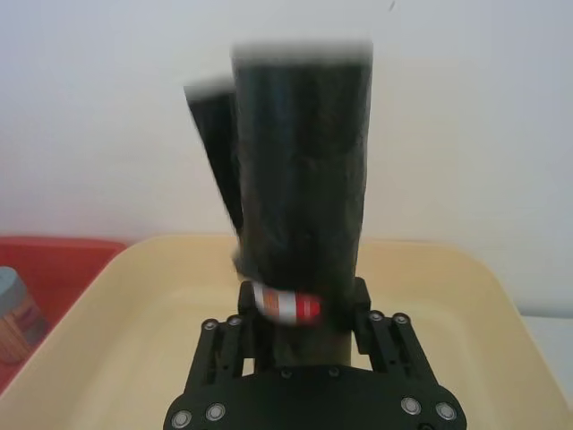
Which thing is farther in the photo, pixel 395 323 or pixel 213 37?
pixel 213 37

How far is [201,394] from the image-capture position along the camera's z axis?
0.106 metres

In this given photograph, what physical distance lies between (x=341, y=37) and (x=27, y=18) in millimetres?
256

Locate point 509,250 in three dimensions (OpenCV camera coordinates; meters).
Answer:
(0.204, 0.033, 0.321)

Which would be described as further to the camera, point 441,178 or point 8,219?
point 8,219

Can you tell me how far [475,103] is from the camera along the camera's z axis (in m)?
0.256

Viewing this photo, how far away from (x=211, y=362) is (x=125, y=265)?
0.241m

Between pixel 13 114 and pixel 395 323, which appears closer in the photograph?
pixel 395 323

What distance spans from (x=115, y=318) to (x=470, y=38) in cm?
36.4

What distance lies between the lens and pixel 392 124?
0.913ft

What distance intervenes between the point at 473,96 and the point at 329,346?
0.696 ft

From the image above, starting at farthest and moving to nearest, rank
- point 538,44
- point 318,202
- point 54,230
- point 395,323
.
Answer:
point 54,230
point 538,44
point 395,323
point 318,202

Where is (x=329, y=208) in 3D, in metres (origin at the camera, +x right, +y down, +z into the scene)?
(0.014, -0.002, 0.118)

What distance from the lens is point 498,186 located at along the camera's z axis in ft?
0.952

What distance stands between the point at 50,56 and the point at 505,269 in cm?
45.7

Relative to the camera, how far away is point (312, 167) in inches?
4.24

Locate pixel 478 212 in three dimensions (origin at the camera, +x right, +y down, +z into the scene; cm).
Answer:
(16.7, -0.2, 30.7)

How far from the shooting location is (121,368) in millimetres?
317

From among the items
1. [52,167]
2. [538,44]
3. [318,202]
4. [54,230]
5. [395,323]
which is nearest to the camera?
[318,202]

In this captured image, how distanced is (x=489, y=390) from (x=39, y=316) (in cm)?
39.6

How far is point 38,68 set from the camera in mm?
311

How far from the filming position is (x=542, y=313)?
0.360 metres

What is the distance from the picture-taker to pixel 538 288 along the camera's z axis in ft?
1.119
